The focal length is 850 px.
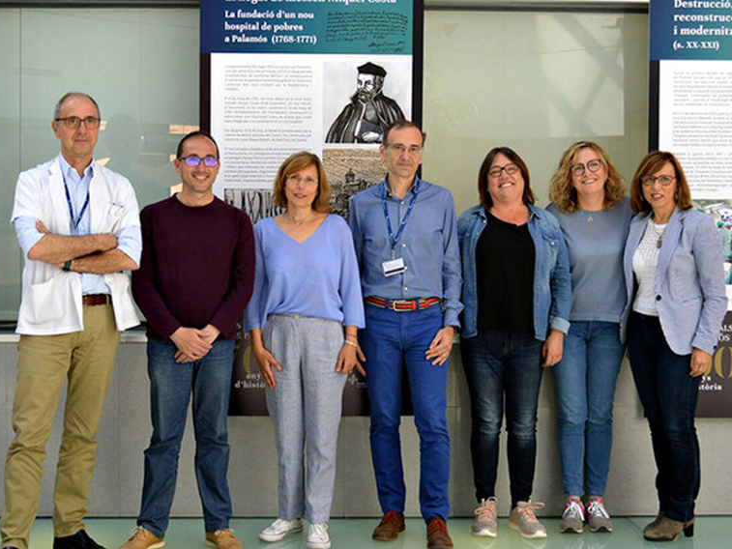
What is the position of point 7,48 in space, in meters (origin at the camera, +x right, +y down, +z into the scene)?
(-2.09, -1.31, 4.94)

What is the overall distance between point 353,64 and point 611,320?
1962mm

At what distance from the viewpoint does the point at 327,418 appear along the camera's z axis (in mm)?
4011

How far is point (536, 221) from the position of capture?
4.24 meters

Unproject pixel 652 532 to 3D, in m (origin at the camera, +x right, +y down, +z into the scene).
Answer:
(1.43, 1.29, 4.26)

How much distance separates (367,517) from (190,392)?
1.25 metres

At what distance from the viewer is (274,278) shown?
4.00m

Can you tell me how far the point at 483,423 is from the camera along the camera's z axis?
4.28 metres

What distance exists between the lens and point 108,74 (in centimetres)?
499

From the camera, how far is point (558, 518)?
463 centimetres

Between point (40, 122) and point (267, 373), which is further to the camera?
point (40, 122)

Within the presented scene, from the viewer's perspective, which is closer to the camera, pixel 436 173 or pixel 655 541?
pixel 655 541

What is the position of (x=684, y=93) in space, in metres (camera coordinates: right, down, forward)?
(1.79, -1.02, 4.80)

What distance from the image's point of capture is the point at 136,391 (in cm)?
452

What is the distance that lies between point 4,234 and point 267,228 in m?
1.81

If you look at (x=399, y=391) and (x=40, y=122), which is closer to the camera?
(x=399, y=391)

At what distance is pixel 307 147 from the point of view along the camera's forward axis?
4729mm

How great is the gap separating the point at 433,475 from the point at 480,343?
0.68 metres

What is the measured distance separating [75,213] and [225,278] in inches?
28.0

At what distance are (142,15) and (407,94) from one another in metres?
1.64

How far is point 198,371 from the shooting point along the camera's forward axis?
12.8 feet
